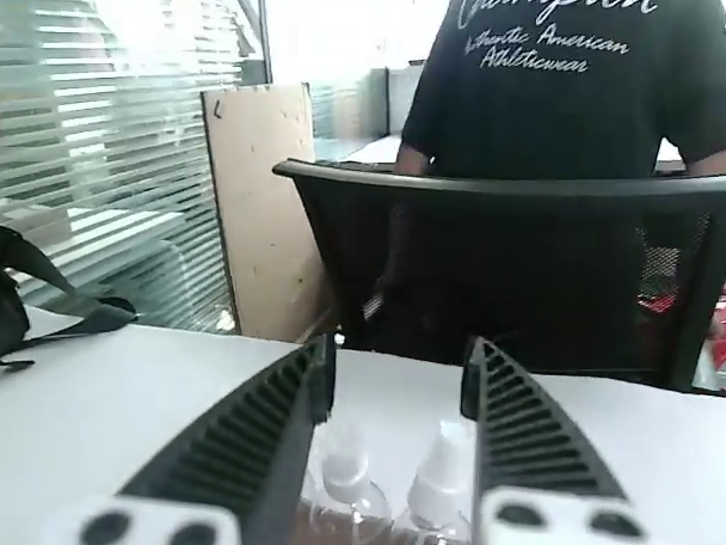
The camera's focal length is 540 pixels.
(1) How much distance separates the camera from the spot at (529, 145), in cm? Return JSON.
Solution: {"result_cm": 62}
(2) How much distance separates the camera from the spot at (56, 83), in cm? Return JSON.
Solution: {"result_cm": 80}
(3) How much distance separates the camera from the spot at (663, 214), in cm? Return JSON.
Solution: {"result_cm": 48}
